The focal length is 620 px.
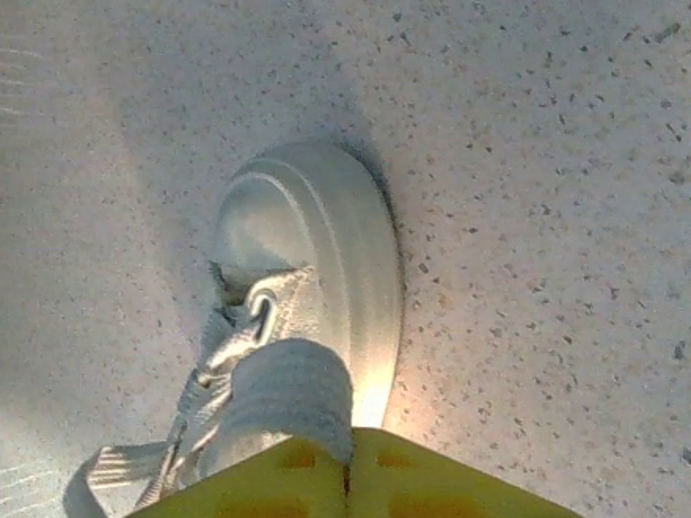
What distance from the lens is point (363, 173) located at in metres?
0.257

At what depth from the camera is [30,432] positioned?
0.602 meters

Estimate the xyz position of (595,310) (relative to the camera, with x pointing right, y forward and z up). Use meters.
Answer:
(0.083, 0.205, -0.017)

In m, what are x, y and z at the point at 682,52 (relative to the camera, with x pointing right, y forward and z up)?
(0.101, 0.181, 0.062)

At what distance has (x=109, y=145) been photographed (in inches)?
17.68

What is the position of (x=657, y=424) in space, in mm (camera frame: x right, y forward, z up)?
(97, 194, -52)

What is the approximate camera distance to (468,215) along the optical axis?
0.777 ft

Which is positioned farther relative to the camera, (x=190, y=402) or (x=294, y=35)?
(x=294, y=35)

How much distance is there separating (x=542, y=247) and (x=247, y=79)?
18.9 centimetres

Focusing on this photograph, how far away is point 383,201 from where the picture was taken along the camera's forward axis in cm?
25.9

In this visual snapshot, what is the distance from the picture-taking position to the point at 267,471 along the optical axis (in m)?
0.077

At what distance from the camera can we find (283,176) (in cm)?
24.3

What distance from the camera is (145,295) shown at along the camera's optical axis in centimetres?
42.0

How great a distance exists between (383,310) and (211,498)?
0.602ft

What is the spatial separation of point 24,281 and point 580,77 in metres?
0.559

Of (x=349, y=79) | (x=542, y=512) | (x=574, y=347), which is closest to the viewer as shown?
(x=542, y=512)

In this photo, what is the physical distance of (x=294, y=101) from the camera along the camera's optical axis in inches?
11.89

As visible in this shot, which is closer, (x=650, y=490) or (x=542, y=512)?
(x=542, y=512)

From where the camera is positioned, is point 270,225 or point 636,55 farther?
point 270,225

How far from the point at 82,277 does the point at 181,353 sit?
154mm

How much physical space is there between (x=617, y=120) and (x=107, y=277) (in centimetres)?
38.0

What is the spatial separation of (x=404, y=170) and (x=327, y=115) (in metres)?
0.054

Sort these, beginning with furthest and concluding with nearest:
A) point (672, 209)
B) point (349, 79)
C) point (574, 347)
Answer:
1. point (349, 79)
2. point (574, 347)
3. point (672, 209)
